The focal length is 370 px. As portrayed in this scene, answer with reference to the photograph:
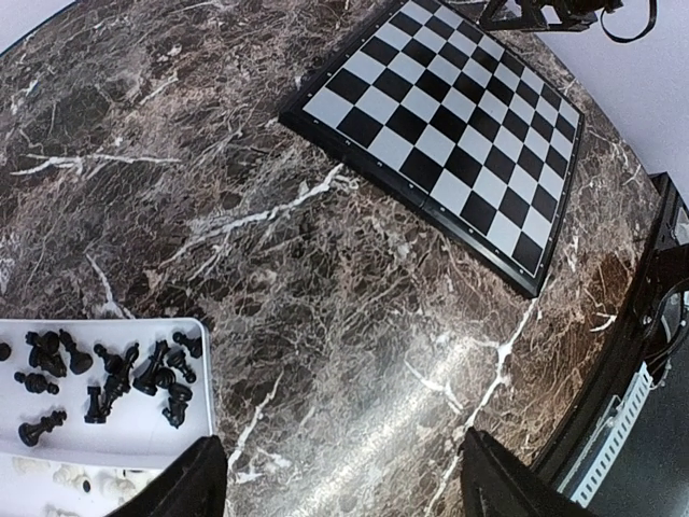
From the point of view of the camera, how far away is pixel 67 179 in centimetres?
25.1

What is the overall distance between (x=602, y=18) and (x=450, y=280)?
0.493 metres

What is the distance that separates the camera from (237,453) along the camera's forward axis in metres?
0.241

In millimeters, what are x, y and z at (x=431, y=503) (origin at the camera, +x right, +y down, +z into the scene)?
(82, 208, 262)

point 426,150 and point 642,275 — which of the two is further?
point 642,275

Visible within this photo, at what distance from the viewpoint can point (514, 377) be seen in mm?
302

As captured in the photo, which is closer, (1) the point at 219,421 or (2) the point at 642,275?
(1) the point at 219,421

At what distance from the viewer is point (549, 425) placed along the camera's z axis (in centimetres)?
30.0

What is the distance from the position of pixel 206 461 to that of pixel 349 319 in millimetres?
208

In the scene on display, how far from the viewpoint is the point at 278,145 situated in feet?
0.976

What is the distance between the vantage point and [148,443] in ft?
0.740

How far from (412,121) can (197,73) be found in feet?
0.666

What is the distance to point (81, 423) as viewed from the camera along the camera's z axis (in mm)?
216

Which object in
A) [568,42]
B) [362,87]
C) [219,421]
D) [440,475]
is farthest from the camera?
[568,42]

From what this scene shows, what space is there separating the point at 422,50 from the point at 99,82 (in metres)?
0.326

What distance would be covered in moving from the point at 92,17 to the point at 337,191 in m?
0.342

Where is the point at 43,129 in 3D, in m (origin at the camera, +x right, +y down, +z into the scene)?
(-0.269, -0.120, 0.253)

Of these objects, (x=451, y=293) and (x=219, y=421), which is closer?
(x=219, y=421)

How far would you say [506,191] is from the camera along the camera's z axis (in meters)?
0.321

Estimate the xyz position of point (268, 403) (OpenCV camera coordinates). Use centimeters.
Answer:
(-4.9, 10.5, 25.5)

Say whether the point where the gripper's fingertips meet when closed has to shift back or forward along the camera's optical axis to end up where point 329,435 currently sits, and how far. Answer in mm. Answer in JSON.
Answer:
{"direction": "forward", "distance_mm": 166}

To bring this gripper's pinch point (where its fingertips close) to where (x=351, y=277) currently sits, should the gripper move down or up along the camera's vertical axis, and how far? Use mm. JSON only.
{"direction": "up", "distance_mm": 40}

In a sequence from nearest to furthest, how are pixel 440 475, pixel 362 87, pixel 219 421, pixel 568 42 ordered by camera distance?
pixel 219 421
pixel 440 475
pixel 362 87
pixel 568 42

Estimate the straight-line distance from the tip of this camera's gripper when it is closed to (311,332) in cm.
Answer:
18.1

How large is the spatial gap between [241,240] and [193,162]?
0.079m

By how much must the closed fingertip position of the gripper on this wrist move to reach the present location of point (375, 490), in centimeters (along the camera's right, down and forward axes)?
(2.9, 13.1, 16.3)

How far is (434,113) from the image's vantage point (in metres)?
0.321
